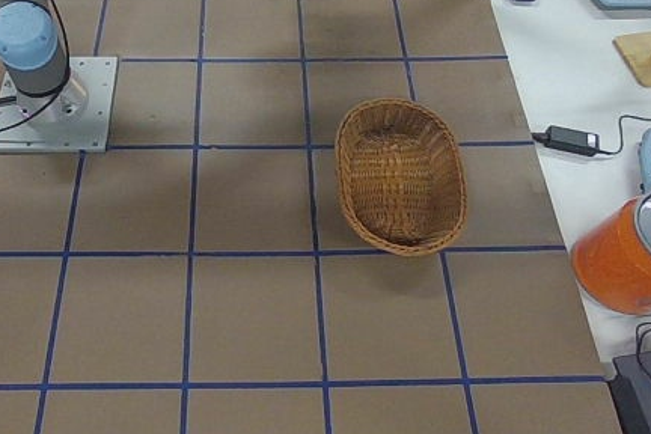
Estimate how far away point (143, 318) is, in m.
1.003
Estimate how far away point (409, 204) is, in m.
1.092
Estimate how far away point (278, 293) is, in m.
1.027
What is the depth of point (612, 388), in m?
0.934
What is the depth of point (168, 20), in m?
1.363
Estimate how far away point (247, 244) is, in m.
1.071
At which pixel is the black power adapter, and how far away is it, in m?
(582, 140), 1.247 m
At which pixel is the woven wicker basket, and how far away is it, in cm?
(401, 172), 112.7 cm
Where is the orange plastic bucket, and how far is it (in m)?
(639, 255), 0.936 m
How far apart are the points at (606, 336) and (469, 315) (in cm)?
29.3
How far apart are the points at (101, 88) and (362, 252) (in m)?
0.670
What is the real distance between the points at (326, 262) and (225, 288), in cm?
19.7
